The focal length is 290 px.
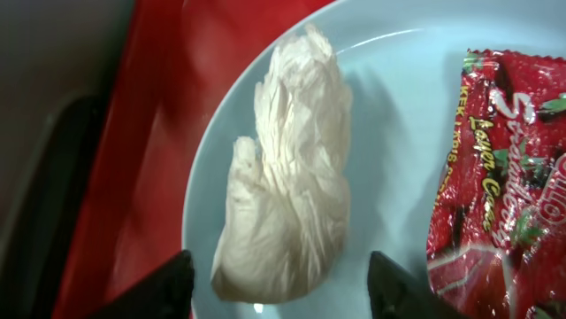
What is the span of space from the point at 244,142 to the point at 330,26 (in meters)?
0.051

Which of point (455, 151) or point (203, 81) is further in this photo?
point (203, 81)

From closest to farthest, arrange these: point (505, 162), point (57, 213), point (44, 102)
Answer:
point (505, 162) < point (44, 102) < point (57, 213)

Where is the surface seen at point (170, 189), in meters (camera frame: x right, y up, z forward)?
(-0.053, -0.015, 0.139)

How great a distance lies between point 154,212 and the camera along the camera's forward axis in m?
0.141

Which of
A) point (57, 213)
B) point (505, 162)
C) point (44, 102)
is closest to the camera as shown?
point (505, 162)

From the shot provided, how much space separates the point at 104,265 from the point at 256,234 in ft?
0.333

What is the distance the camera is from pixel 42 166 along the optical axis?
0.125m

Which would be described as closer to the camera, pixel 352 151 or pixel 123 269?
pixel 352 151

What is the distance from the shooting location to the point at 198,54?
0.445ft

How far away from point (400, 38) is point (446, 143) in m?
0.041

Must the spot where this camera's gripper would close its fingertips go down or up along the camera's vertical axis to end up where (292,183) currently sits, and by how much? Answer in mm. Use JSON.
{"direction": "up", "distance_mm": 26}

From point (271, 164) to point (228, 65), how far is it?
6.0 centimetres

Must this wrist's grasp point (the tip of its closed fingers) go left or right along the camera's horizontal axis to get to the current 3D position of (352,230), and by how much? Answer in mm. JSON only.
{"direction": "right", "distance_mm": 29}

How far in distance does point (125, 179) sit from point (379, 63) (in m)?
0.128

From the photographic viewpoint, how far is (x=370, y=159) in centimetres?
11.2

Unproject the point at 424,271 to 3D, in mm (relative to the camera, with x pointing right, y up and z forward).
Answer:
(53, -42, 106)

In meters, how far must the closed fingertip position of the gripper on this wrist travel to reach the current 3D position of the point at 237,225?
0.019

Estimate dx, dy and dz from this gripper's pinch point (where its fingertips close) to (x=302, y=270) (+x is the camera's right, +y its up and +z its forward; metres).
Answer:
(0.008, -0.002, 0.000)

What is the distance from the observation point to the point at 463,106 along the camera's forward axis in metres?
0.100

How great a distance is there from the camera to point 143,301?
62 millimetres

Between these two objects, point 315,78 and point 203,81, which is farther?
point 203,81

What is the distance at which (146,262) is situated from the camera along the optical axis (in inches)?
5.58

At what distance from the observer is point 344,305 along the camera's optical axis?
0.114 metres

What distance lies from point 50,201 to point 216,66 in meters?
0.100

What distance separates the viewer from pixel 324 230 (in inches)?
3.80

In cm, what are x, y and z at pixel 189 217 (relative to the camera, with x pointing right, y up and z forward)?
(-3.6, -2.3, 11.3)
